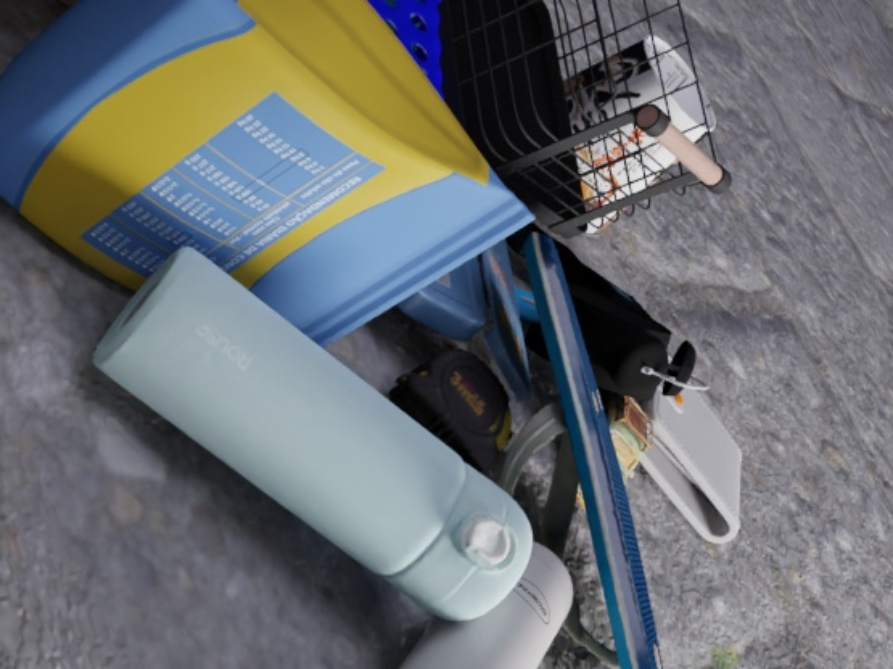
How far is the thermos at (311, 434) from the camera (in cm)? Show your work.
Edges: (131, 298), (510, 594)
True size across the view ~ 21.2 cm
Size in pixels = sqrt((510 - 131)**2 + (594 - 298)**2) = 481 px
Focal length ~ 1480 px
Distance = focal length * true size / size in pixels = 1480 * 21.2 / 481 = 65.2 cm
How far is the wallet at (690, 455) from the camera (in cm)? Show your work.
Edges: (704, 387), (701, 538)
True size across the view ~ 10.5 cm
Size in pixels = sqrt((704 - 701)**2 + (538 - 387)**2) = 151 px
Distance = focal length * true size / size in pixels = 1480 * 10.5 / 151 = 102.9 cm
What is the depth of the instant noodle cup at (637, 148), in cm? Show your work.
Edges: (653, 34), (589, 233)
True size across the view ~ 15.8 cm
Size in pixels = sqrt((653 - 589)**2 + (233 - 34)**2) = 209 px
Distance = focal length * true size / size in pixels = 1480 * 15.8 / 209 = 111.9 cm
